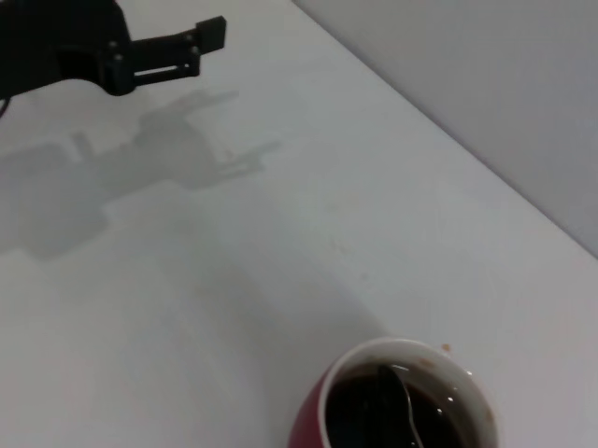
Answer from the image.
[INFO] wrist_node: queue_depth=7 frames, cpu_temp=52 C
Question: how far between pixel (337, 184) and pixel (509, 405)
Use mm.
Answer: 190 mm

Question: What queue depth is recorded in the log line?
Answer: The recorded queue depth is 7 frames.

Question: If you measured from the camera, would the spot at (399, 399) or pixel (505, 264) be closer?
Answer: The spot at (399, 399)

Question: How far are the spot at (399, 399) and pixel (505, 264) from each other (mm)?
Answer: 178 mm

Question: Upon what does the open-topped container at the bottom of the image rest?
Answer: A white, table-like surface

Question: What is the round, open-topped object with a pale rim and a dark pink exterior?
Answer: A cup or mug

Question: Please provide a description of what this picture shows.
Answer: The picture shows a pink cup with a pale rim and dark contents on a plain white surface, with a black gripper and its shadow at the upper left.

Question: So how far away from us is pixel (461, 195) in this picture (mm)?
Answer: 436 mm

